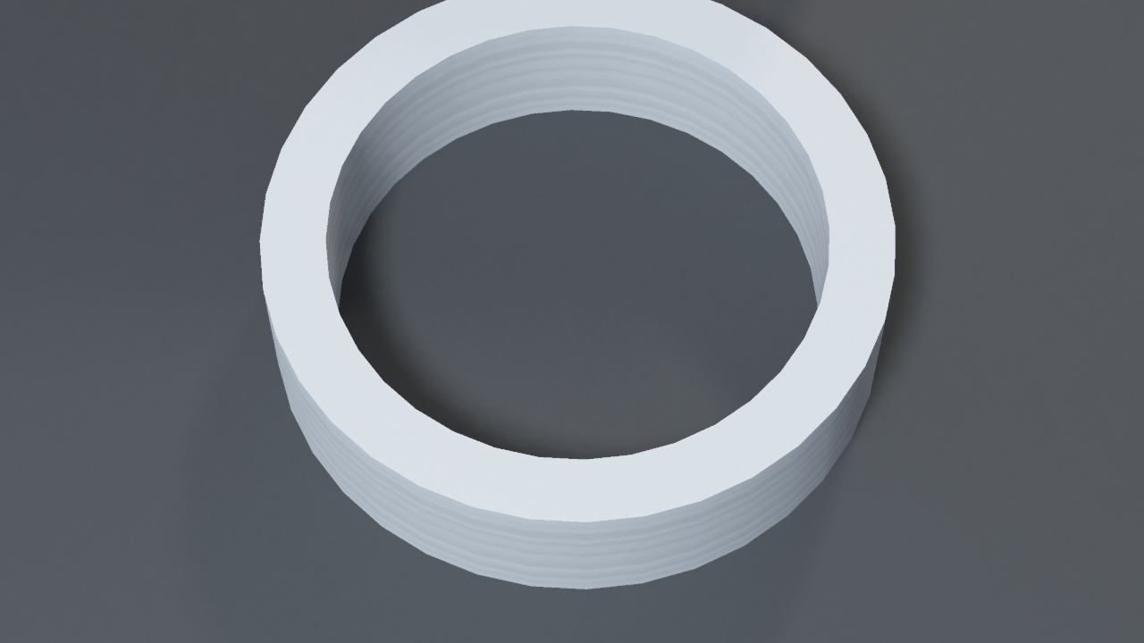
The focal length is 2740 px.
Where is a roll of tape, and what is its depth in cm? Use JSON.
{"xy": [596, 69], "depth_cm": 44.2}
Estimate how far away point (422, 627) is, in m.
0.408
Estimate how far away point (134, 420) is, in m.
0.425
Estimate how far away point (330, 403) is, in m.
0.400
